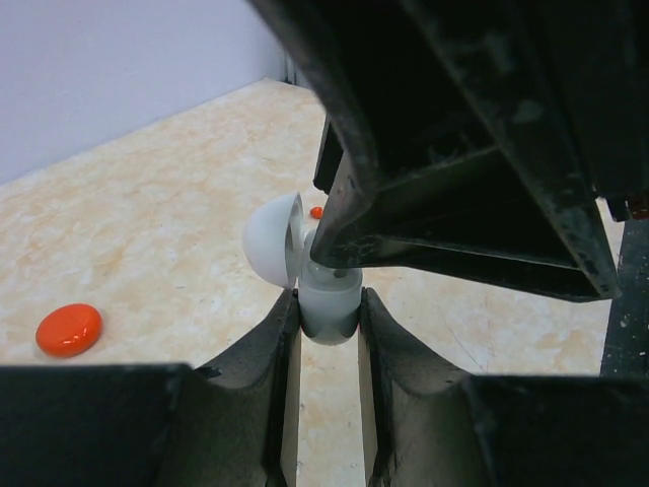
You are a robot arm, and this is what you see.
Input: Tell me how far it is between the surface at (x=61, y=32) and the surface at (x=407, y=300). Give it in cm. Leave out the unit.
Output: 56
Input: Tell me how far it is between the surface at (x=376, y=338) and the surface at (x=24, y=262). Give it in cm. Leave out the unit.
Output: 46
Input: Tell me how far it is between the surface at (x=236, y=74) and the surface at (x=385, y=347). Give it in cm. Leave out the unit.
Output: 81
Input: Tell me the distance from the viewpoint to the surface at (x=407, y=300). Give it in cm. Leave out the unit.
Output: 38
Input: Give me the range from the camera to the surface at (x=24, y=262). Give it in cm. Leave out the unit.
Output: 41
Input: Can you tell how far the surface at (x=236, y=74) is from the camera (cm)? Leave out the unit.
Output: 79
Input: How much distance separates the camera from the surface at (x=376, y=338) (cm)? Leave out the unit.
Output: 10
